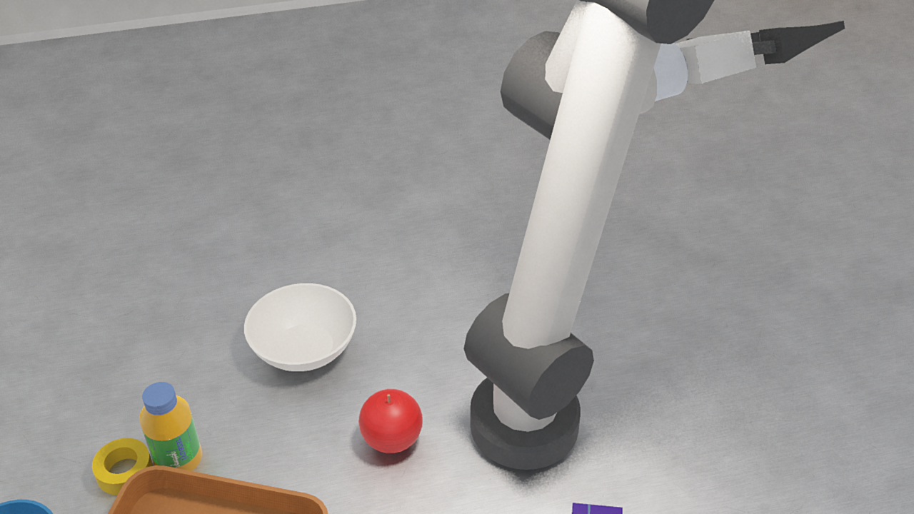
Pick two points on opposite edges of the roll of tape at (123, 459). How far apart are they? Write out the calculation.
Physical size ≈ 5.6 cm
Opposite edges: (97, 481), (143, 443)
Apparent size = √((143 - 97)² + (481 - 443)²) = 60 px
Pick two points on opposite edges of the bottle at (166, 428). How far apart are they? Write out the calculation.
Physical size ≈ 4.6 cm
Opposite edges: (144, 435), (193, 420)
Apparent size = √((193 - 144)² + (435 - 420)²) = 51 px
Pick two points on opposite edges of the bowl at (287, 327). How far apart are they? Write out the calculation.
Physical size ≈ 11.9 cm
Opposite edges: (244, 327), (354, 327)
Apparent size = 354 - 244 = 110 px
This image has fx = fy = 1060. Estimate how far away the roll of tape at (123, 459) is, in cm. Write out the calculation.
Distance from the camera = focal length × physical size / apparent size = 1060 × 5.6 / 60 = 98.9 cm
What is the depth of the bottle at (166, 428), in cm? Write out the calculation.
Distance from the camera = focal length × physical size / apparent size = 1060 × 4.6 / 51 = 95.6 cm
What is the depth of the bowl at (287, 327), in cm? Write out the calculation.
Distance from the camera = focal length × physical size / apparent size = 1060 × 11.9 / 110 = 114.7 cm
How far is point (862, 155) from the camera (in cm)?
141.9
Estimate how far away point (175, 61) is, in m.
1.599
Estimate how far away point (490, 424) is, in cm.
105.1
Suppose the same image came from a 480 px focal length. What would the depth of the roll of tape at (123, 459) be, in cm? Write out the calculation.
Distance from the camera = focal length × physical size / apparent size = 480 × 5.6 / 60 = 44.8 cm
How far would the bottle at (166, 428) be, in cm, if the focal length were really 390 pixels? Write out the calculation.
Distance from the camera = focal length × physical size / apparent size = 390 × 4.6 / 51 = 35.2 cm
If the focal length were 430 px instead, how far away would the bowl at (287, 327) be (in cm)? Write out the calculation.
Distance from the camera = focal length × physical size / apparent size = 430 × 11.9 / 110 = 46.5 cm
